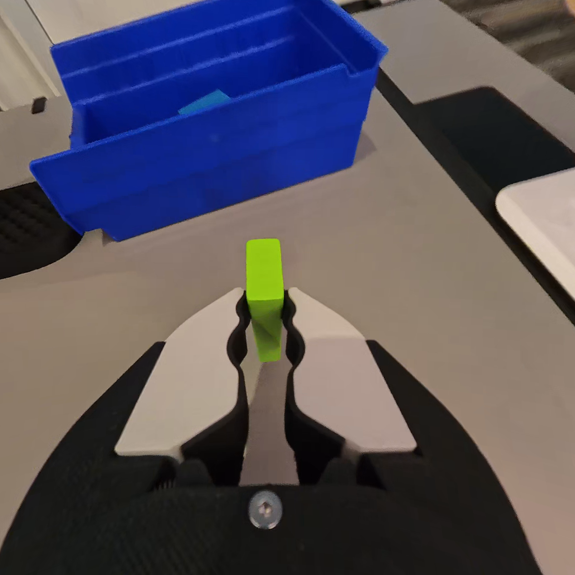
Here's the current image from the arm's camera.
Q1. How far away does pixel 147,191 sit from the point where this was shot?
A) 25.8 centimeters B) 53.6 centimeters C) 111.3 centimeters
A1. A

Q2. Between the pillar block @ 264,299 and the grey table @ 410,299, what's the distance?
A) 8.6 centimeters B) 4.5 centimeters C) 16.6 centimeters
A2. C

Q3. What's the depth to the blue bin @ 209,173?
A) 12.5 centimeters B) 26.6 centimeters
A3. B

